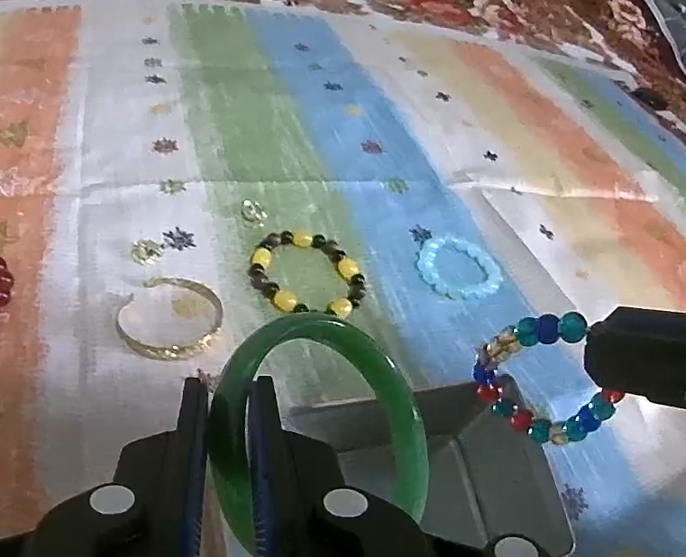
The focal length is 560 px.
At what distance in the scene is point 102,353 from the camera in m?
0.286

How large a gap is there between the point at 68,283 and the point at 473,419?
0.820ft

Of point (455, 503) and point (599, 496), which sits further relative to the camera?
point (599, 496)

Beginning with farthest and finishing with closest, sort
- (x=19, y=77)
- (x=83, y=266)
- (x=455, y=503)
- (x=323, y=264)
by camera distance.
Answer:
(x=19, y=77)
(x=323, y=264)
(x=83, y=266)
(x=455, y=503)

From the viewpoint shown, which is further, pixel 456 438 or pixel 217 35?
pixel 217 35

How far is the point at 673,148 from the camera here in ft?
2.664

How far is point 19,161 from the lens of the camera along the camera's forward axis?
381 mm

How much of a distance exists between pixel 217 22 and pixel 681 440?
26.88 inches

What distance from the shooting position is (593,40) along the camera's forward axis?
1.102 meters

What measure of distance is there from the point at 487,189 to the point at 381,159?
10.7 centimetres

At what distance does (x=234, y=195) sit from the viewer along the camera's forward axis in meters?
0.416

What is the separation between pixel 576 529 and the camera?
0.910ft

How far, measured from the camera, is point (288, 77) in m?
0.582

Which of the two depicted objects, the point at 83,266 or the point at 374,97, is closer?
the point at 83,266

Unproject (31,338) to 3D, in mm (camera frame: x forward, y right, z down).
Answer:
(276, -175, 36)

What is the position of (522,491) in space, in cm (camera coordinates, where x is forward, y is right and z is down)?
(23.5, 8.7, 9.7)

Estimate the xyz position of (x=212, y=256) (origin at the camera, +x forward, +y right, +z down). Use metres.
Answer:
(0.365, -0.088, -0.015)

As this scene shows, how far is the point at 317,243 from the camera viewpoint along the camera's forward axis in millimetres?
399

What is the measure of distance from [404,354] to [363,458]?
11.0 centimetres

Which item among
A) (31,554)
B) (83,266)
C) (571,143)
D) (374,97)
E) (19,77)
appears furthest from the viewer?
(571,143)

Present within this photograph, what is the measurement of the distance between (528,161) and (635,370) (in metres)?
0.489

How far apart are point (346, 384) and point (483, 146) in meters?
0.366

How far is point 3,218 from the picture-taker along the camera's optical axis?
1.094ft
